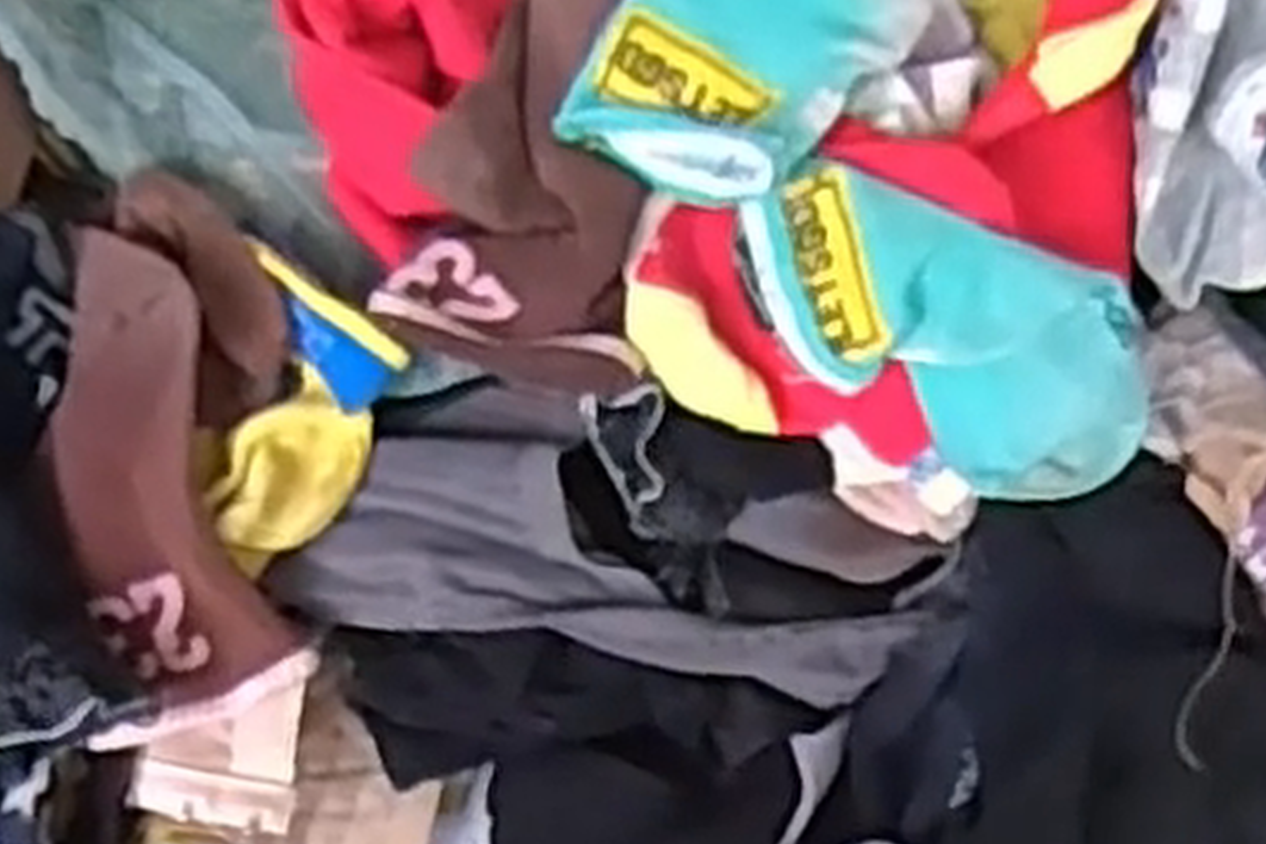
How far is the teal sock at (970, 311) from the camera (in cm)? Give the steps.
Edges: (740, 253), (1150, 420)
True span ≈ 11.7 cm
Span in pixels = √((1150 − 740)² + (420 − 253)²) = 443 px
Focal length ≈ 1850 px
Depth = focal length × true span / span in pixels = 1850 × 11.7 / 443 = 48.9 cm
